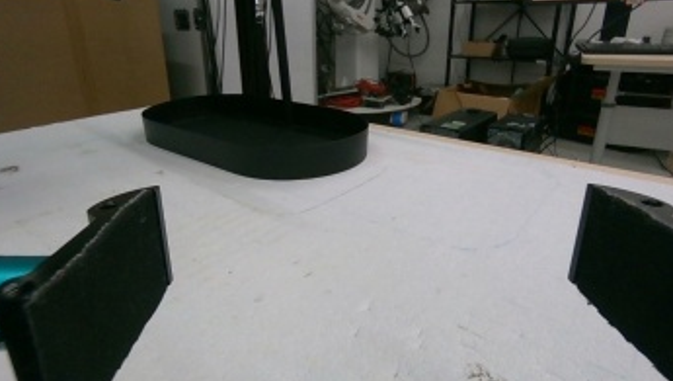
How far away does the point at <426, 366> sit from the point where this was shot? Answer in cm. Round it. Answer: Estimated at 18 cm.
From where this photo was taken, how far away is the point at <381, 102>? Answer in cm. Round it. Answer: That's 323 cm.
Between the point at <584, 118> and the point at <426, 366>, what's the distance? Answer in cm. Round it. Answer: About 275 cm.
What's farther from the viewpoint: the point at <137, 366> or the point at <73, 182>? Answer: The point at <73, 182>, I'd say.
From the camera's point of view, is the point at <656, 309> more than 5 cm away? Answer: yes
In three-dimensional space, how far apart are the point at <381, 102> and the point at <656, 309>? Answer in cm. Round it. Answer: 325 cm
how far behind the point at <359, 165>, depth-wise, is the point at <584, 118>? Answer in cm. Round it. Answer: by 209 cm
